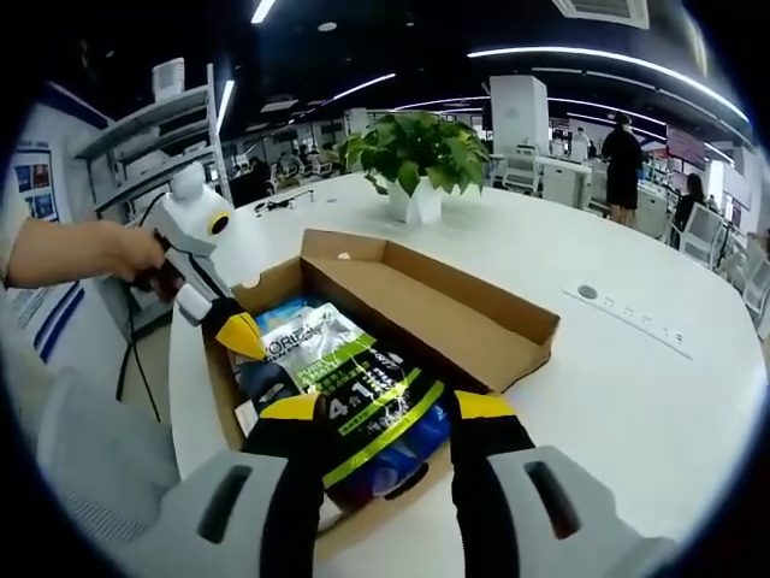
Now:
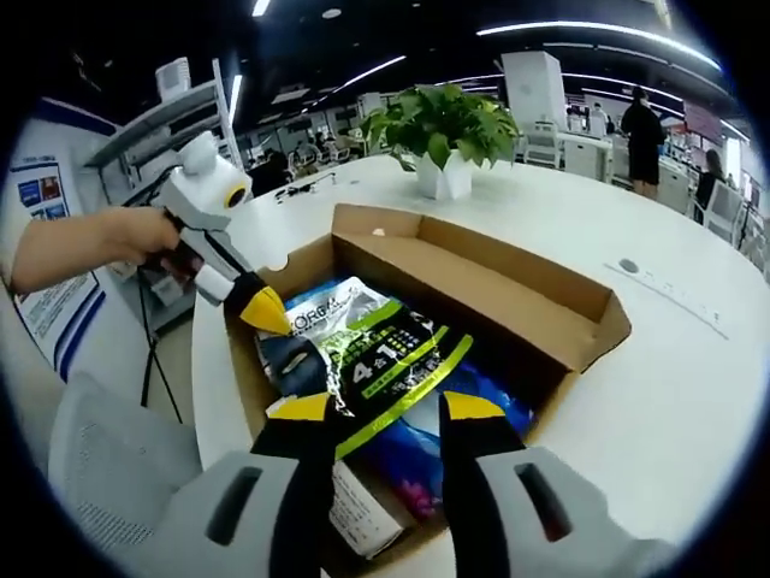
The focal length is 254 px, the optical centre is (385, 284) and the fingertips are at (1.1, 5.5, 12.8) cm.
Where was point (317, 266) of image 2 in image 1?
[286, 285]
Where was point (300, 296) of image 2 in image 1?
[270, 312]
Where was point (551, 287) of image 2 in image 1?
[501, 313]
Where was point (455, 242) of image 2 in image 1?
[415, 268]
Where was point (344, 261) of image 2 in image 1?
[311, 282]
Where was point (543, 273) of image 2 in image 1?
[494, 301]
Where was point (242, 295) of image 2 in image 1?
[219, 316]
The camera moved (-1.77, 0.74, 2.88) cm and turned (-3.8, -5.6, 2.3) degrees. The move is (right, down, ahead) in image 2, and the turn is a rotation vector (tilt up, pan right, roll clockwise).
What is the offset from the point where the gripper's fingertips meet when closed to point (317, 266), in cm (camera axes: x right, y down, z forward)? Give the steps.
Match in image 1: (286, 285)
Lens distortion: small
Corrected for the turn = (286, 285) rotated by (3.8, 5.6, -2.3) degrees = (313, 272)
Disparity in y = 272 - 266 = 6 px, too small to triangulate
Estimated depth ≈ 31.0 cm
Right of the camera ≈ -8.6 cm
Down from the camera ≈ -2.3 cm
Offset = (right, down, depth) - fingertips = (-8.6, -2.3, 31.0) - (1.1, 5.5, 12.8) = (-9.7, -7.8, 18.2) cm
Between the fingers? no
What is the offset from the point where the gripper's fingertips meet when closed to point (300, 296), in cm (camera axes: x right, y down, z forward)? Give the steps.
Match in image 1: (270, 312)
Lens distortion: small
Corrected for the turn = (270, 312) rotated by (3.8, 5.6, -2.3) degrees = (300, 298)
Disparity in y = 298 - 296 = 2 px, too small to triangulate
Estimated depth ≈ 30.1 cm
Right of the camera ≈ -10.5 cm
Down from the camera ≈ 1.5 cm
Offset = (right, down, depth) - fingertips = (-10.5, 1.5, 30.1) - (1.1, 5.5, 12.8) = (-11.6, -4.0, 17.3) cm
Between the fingers? no
